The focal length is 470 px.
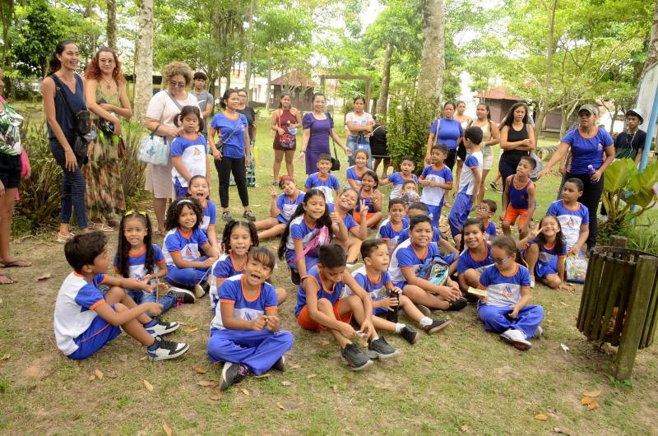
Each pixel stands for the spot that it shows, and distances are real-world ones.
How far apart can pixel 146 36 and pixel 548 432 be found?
10.9 meters

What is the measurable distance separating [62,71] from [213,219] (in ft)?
6.46

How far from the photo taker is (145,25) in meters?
10.5

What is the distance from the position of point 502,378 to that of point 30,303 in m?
3.65

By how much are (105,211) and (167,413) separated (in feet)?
12.0

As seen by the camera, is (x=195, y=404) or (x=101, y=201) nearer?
(x=195, y=404)

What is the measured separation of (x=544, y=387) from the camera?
3.20 m

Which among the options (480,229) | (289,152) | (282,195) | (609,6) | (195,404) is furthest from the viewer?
(609,6)

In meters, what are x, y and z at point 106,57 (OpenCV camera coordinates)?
(-2.26, -1.62, 4.77)

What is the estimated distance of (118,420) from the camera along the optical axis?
101 inches

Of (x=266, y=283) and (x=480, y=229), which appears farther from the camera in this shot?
(x=480, y=229)

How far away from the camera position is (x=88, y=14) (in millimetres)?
23172

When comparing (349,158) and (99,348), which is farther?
(349,158)

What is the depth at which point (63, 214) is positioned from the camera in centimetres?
482

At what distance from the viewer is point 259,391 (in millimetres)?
2902

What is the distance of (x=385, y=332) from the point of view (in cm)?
380

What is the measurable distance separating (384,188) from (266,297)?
250 inches

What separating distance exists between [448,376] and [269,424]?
4.29 feet

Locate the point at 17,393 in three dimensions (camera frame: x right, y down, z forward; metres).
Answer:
(-1.80, 1.01, 2.71)

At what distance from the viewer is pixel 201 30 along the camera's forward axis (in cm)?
2397

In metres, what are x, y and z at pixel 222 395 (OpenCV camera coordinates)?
(-0.64, 1.07, 2.84)

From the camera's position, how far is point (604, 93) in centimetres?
1786

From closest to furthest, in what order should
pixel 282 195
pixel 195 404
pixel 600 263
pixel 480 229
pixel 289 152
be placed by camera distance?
pixel 195 404 → pixel 600 263 → pixel 480 229 → pixel 282 195 → pixel 289 152
